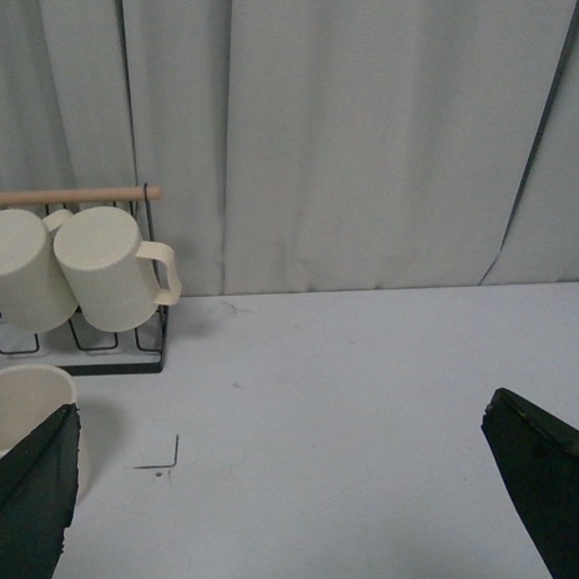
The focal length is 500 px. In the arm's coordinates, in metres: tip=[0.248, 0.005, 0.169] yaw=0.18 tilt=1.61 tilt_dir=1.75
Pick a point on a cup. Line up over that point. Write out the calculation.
Cup: at (102, 252)
Going straight down, the gripper lands: below the picture
Error right in the picture ≈ -0.111 m
Error up in the picture ≈ 0.305 m
Picture right, in the arm's axes = (cos(yaw), sin(yaw)) = (cos(0.18), sin(0.18)) = (0.984, 0.179)
Picture up, in the arm's axes = (-sin(yaw), cos(yaw)) = (-0.179, 0.984)
Move = error right × picture right + error up × picture up = -0.111 × (0.984, 0.179) + 0.305 × (-0.179, 0.984) = (-0.164, 0.280) m
Goal = tip + move = (0.248, 0.005) + (-0.164, 0.280) = (0.084, 0.285) m
Distance to move = √((-0.164)² + 0.280²) = 0.324 m
Already lined up (within 0.02 m)? 0.324 ≥ 0.02, so no
